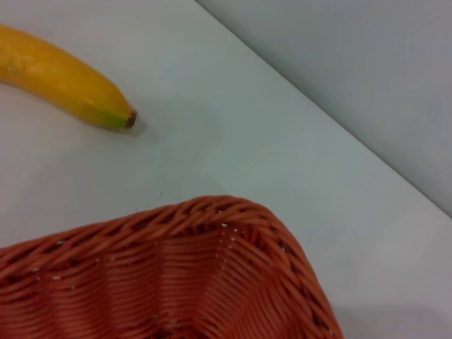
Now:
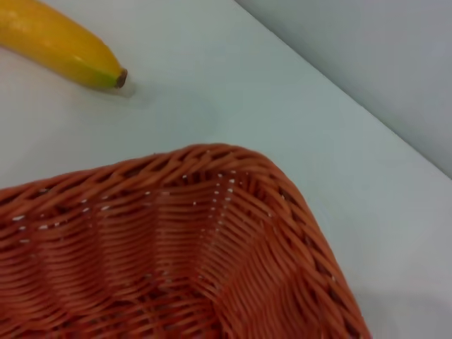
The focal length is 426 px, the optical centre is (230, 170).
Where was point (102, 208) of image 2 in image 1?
[112, 258]
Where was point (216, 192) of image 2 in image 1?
[219, 241]
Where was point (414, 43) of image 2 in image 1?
[412, 88]
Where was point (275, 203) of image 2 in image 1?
[275, 254]
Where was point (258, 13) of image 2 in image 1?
[262, 53]
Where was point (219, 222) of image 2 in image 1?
[223, 268]
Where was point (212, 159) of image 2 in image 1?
[216, 211]
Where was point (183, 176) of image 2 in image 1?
[189, 228]
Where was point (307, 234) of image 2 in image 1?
[305, 286]
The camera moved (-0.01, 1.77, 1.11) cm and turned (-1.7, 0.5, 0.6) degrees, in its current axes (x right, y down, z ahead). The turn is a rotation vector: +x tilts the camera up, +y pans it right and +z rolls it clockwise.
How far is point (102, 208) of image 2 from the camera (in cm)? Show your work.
Match in image 1: (112, 258)
Lens distortion: small
Corrected for the turn = (112, 258) rotated by (1.7, -0.5, -0.6) degrees = (110, 246)
Shift in y = 246 - 208 = 38 px
Pixels from centre = 246 - 170 = 76 px
Depth = (focal length * move down - pixels from centre * move ahead) / shift = (426 * 1.77 - 76 * 1.11) / 38 = (754.02 - 84.36) / 38 = 669.66 / 38 = 17.6 cm
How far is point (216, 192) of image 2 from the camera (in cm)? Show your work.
Match in image 1: (219, 241)
Lens distortion: small
Corrected for the turn = (219, 241) rotated by (1.7, -0.5, -0.6) degrees = (216, 228)
Shift in y = 228 - 192 = 36 px
Pixels from centre = 228 - 170 = 58 px
Depth = (focal length * move down - pixels from centre * move ahead) / shift = (426 * 1.77 - 58 * 1.11) / 36 = (754.02 - 64.38) / 36 = 689.64 / 36 = 19.2 cm
